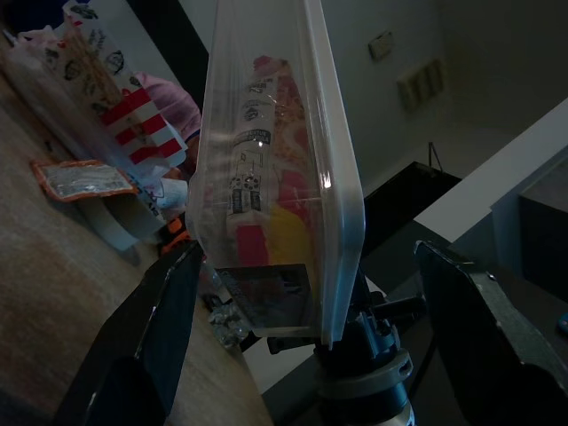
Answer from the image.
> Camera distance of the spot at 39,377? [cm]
About 17.8 cm from the camera.
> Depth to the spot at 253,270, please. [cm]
11.5 cm, roughly.
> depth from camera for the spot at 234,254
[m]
0.110 m or so.
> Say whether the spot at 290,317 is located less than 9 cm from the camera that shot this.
no
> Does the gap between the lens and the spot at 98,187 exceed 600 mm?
no
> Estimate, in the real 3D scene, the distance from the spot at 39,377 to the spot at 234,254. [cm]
About 14.5 cm.
